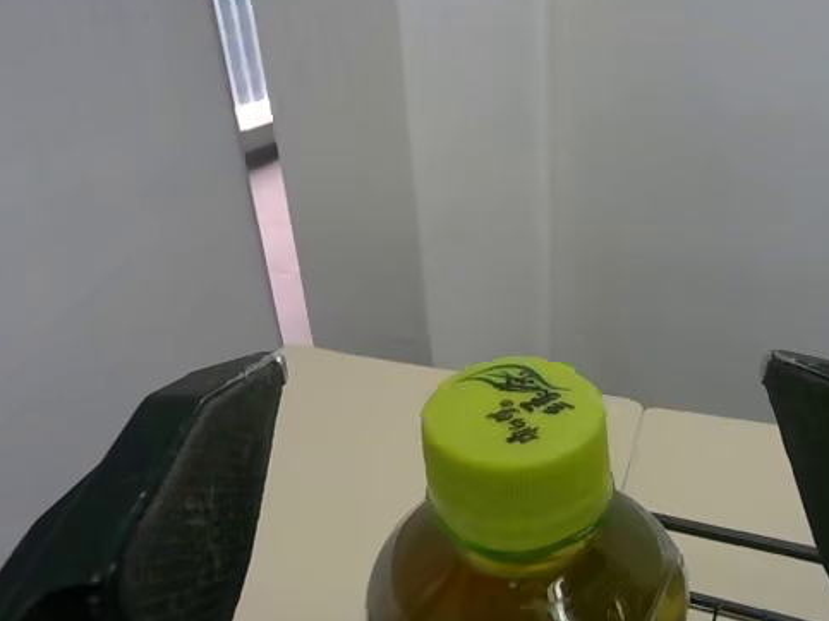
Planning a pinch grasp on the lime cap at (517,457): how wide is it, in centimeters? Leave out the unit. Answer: 2.8
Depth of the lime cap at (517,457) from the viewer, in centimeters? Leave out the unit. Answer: 9.7
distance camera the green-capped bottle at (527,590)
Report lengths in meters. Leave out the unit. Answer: 0.107
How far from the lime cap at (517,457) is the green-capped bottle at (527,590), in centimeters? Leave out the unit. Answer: 2.6
